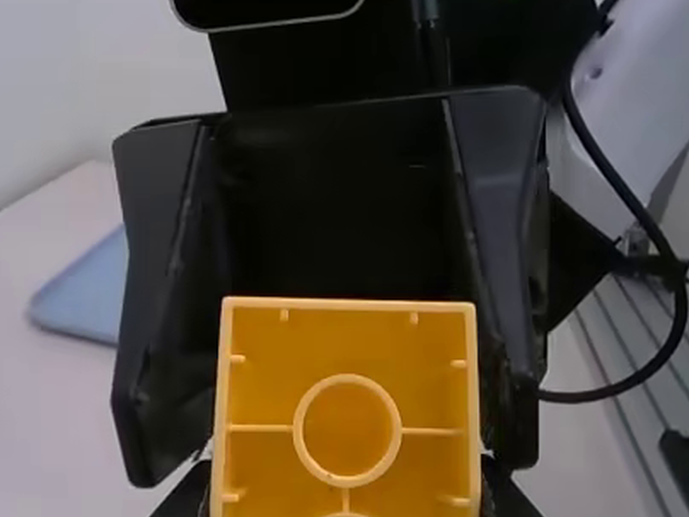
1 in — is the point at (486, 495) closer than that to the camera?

No.

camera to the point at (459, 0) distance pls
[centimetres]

21.7 cm.

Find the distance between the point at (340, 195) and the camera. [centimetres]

15.2 cm.

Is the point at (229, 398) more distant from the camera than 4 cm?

Yes.

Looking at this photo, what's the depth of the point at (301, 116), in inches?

5.8 in.

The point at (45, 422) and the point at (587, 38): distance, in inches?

16.6 in.

